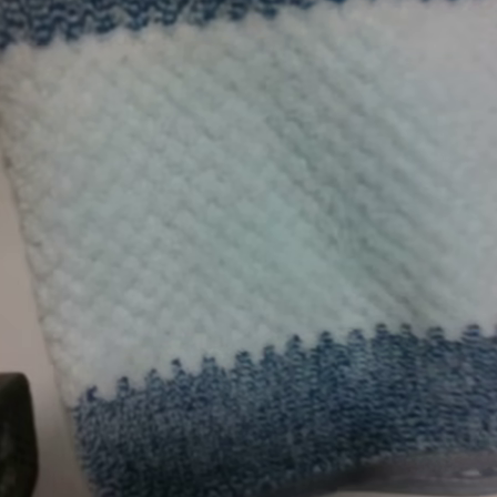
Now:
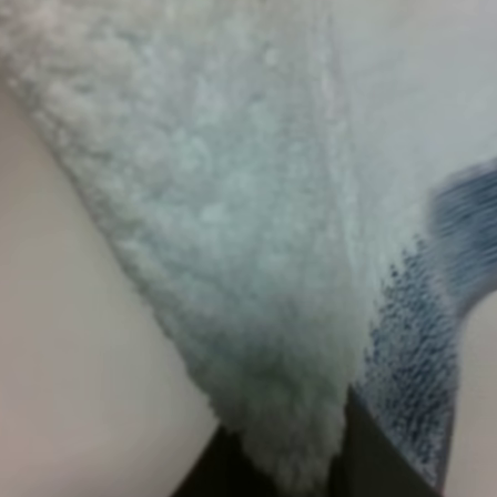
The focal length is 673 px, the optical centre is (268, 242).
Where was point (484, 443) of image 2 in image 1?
out of view
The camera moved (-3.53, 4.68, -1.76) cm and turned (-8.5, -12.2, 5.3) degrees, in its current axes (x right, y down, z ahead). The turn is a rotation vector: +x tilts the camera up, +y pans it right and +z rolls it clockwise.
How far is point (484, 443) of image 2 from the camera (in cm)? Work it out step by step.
Same point in image 1: out of view, so can't triangulate
Depth ~ 26.8 cm
